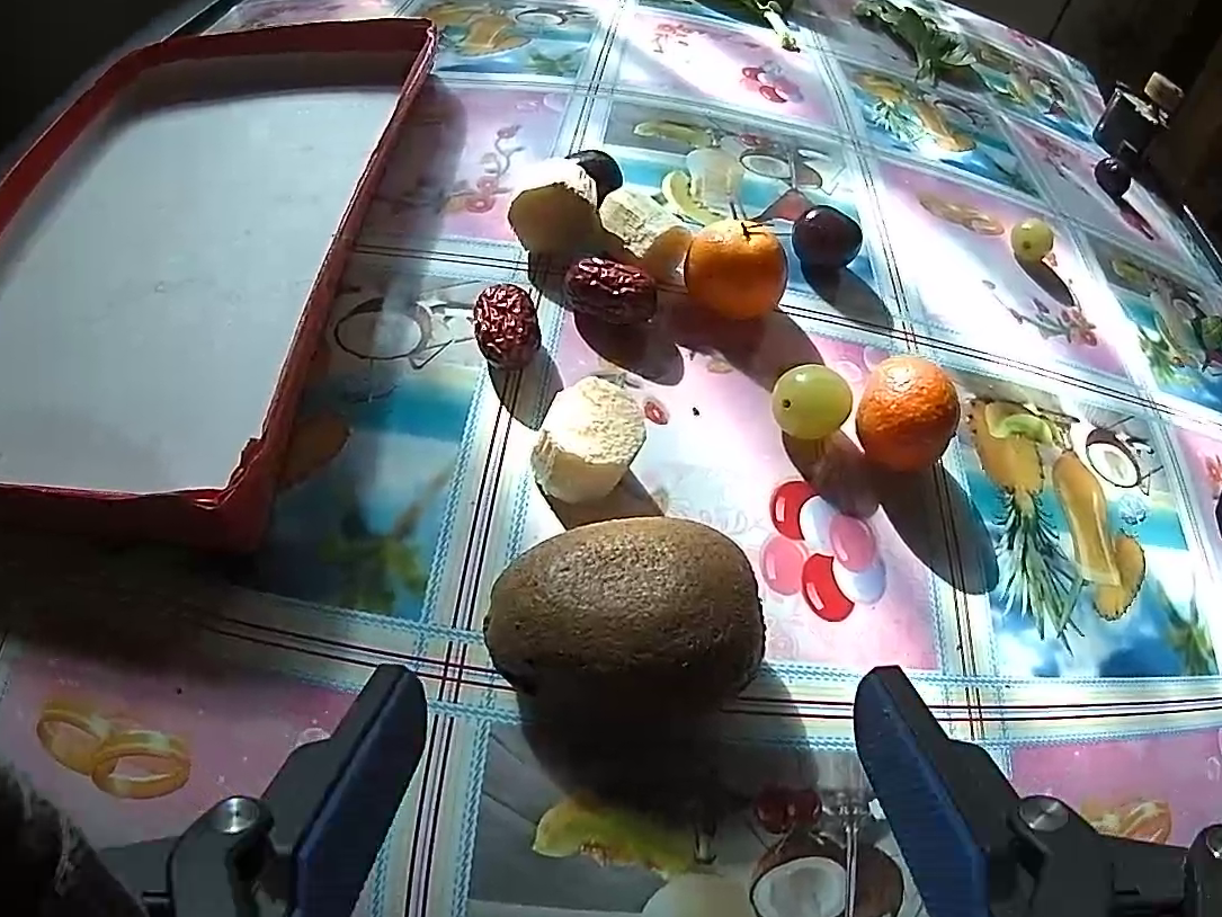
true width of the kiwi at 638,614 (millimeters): 41
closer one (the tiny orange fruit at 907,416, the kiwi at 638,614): kiwi
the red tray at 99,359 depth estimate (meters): 0.19
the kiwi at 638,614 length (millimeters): 58
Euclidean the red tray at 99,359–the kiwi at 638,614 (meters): 0.21
